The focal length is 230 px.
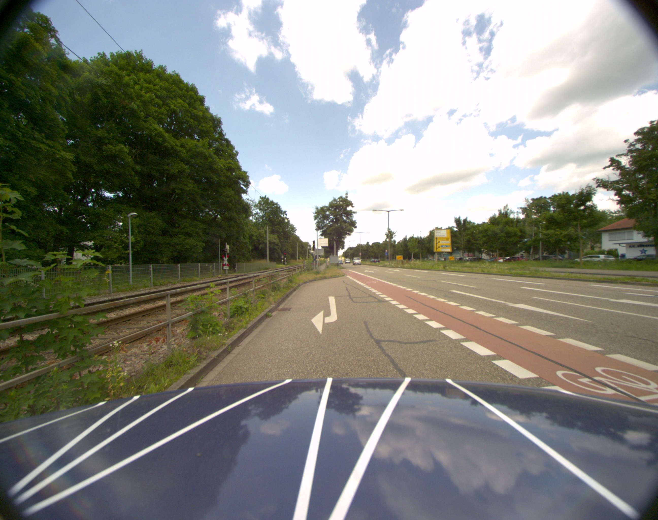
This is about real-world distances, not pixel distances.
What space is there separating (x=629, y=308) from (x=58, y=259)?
96.8ft

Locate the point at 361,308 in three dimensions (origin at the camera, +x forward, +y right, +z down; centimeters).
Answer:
(793, 106, 156)

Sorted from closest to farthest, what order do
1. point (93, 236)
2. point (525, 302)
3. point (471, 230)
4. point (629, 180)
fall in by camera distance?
1. point (525, 302)
2. point (93, 236)
3. point (629, 180)
4. point (471, 230)

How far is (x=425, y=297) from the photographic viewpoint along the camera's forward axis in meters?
9.36

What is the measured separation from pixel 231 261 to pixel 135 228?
1412cm

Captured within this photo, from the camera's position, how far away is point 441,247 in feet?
139

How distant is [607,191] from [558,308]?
3196 centimetres

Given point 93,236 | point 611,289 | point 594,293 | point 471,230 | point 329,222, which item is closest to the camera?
point 594,293

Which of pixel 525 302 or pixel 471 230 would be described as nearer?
pixel 525 302

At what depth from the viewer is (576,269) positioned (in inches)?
891

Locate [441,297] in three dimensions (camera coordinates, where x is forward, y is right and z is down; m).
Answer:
(9.12, 4.39, 1.39)

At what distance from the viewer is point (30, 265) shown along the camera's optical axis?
11.0 metres

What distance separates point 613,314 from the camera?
5.96 metres

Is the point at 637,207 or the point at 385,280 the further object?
the point at 637,207

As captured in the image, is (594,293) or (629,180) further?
(629,180)

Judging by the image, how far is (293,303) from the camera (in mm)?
9224

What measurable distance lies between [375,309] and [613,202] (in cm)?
3671

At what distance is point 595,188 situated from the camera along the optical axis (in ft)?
72.0

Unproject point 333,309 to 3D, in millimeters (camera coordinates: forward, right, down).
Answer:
(7806, 116, 1588)

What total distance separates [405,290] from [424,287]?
1682 millimetres

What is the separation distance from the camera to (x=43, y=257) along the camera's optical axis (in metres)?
11.7

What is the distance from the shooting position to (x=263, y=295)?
8.49 meters

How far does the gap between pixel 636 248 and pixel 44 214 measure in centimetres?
6338
